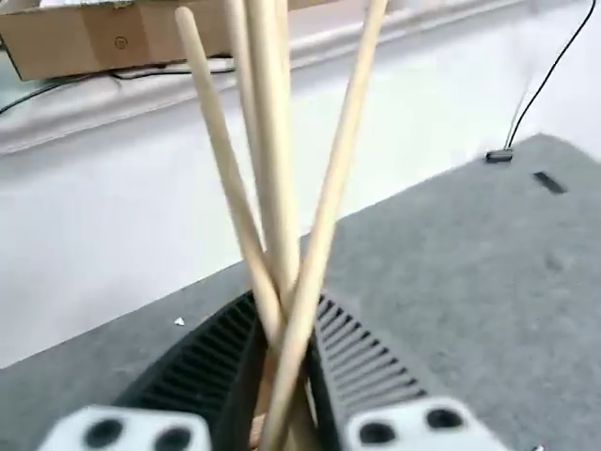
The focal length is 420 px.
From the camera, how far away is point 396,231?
0.57 m

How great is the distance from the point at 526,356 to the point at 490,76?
376 mm

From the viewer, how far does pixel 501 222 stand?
567 mm

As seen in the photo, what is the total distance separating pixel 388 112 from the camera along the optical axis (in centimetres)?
53.5

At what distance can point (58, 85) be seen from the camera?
1.112ft

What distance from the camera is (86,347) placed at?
1.577 ft

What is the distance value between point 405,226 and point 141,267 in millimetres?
340

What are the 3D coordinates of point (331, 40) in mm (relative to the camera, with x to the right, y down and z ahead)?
(31, -184, 421)

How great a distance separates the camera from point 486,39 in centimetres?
54.6

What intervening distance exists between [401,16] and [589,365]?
387 mm

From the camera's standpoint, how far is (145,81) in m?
0.35

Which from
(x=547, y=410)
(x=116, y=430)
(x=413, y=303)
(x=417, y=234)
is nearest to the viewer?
(x=116, y=430)

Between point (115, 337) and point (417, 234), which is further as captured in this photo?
point (417, 234)

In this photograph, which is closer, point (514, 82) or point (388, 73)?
point (388, 73)

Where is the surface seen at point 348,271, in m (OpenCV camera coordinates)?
(0.061, 0.056, 0.527)

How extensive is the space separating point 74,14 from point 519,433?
0.48m

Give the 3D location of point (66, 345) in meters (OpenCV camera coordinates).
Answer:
(-0.266, 0.135, 0.485)

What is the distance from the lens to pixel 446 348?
0.44 m

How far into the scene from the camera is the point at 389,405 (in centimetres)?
7.8

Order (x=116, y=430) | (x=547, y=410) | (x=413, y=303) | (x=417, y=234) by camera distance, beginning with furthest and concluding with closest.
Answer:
(x=417, y=234), (x=413, y=303), (x=547, y=410), (x=116, y=430)

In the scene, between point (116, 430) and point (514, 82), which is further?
point (514, 82)

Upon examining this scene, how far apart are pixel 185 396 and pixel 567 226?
0.59 metres

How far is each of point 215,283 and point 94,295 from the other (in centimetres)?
13.6
